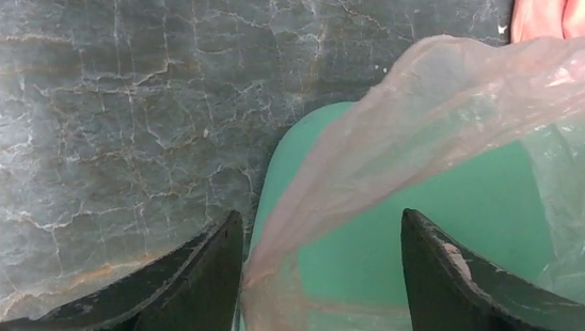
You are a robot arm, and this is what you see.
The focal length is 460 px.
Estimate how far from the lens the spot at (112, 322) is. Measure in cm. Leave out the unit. 6.7
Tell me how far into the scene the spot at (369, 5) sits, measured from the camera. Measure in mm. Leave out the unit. 272
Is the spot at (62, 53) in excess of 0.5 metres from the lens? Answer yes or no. No
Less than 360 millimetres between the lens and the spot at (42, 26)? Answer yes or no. Yes
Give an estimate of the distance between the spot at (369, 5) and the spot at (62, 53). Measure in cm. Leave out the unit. 16.7
